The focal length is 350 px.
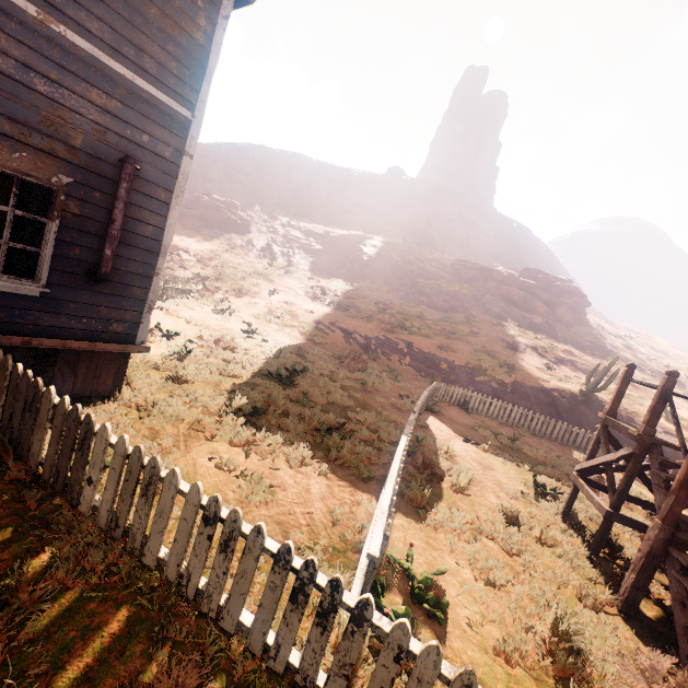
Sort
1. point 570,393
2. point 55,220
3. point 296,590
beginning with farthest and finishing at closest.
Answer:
point 570,393 → point 55,220 → point 296,590

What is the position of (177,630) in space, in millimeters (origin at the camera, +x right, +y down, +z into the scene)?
(-1387, 2391, 2919)

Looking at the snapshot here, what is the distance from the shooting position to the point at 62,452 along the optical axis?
3.84 meters

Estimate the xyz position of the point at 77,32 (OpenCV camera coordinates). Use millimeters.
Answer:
(-3397, -3972, 4490)

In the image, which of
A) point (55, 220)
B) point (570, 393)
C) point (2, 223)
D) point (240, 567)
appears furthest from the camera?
point (570, 393)

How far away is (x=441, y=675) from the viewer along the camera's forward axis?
2.32m

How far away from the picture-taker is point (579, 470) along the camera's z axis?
7.39 meters

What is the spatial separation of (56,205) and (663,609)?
10.8 metres

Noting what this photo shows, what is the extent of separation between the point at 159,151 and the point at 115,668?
252 inches

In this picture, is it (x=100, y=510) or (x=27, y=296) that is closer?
(x=100, y=510)

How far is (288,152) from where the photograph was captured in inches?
2582

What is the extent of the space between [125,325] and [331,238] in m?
44.0

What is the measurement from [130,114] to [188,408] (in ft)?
16.6

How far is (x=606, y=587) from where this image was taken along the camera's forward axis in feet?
16.9

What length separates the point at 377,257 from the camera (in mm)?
44931

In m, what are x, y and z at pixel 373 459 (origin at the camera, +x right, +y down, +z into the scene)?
(0.62, 2.44, 7.35)

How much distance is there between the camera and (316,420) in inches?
302

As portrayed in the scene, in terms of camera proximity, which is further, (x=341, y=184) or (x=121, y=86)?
(x=341, y=184)

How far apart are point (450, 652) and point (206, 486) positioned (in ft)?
11.6

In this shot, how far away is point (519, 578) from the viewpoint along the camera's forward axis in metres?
5.00

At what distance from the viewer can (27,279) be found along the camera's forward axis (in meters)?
4.94

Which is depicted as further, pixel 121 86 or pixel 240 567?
pixel 121 86

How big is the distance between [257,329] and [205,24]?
517 inches
